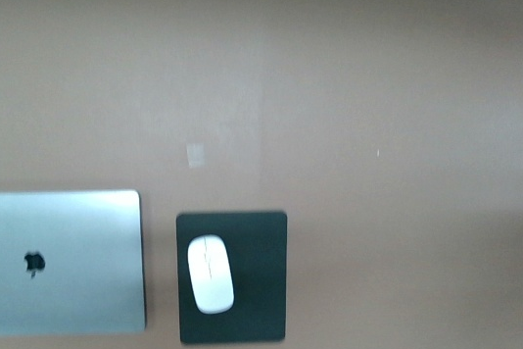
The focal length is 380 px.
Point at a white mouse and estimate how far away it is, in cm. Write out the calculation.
Position in the image: (209, 266)
Opposite edges: (203, 235), (217, 312)
Size in the image = √((217 − 203)² + (312 − 235)²) = 78 px
True size ≈ 11.8 cm
Distance from the camera = focal length × true size / size in the image = 380 × 11.8 / 78 = 57.5 cm
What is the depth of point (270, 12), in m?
0.512
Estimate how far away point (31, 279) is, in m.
0.558
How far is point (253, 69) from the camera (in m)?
0.524
